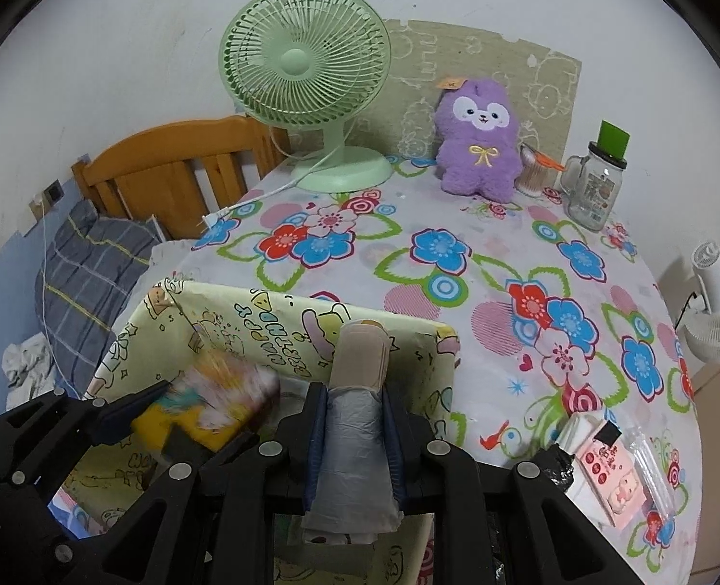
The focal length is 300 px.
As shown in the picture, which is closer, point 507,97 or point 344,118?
point 344,118

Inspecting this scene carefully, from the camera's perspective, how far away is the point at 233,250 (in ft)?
1.157

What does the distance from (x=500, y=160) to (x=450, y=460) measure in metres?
0.443

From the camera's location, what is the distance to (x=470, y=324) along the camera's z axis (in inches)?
10.38

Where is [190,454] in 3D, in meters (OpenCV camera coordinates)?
(-0.075, 0.070, 0.101)

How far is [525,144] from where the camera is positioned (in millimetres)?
442

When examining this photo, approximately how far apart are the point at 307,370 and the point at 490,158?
0.395 meters

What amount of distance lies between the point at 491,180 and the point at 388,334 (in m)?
0.367

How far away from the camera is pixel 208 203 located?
0.742 metres

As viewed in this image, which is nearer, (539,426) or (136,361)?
(136,361)

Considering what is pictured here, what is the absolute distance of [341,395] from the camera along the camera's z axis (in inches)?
4.32

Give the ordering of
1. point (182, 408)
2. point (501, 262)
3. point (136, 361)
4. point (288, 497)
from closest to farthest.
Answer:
1. point (288, 497)
2. point (182, 408)
3. point (136, 361)
4. point (501, 262)

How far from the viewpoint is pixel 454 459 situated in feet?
0.232

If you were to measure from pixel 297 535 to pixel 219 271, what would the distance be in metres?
0.293

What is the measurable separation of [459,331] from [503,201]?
0.277 meters

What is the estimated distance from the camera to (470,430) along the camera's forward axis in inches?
7.70

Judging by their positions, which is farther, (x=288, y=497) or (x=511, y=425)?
(x=511, y=425)

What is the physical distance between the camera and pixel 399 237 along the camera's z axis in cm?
35.6

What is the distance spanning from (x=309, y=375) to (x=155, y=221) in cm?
89.3

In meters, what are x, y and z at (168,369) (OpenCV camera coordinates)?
(-0.142, 0.054, 0.180)

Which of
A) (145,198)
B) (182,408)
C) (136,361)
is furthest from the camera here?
(145,198)

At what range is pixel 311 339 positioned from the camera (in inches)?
6.66

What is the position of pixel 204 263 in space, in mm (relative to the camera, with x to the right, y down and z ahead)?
(-195, -39, 337)
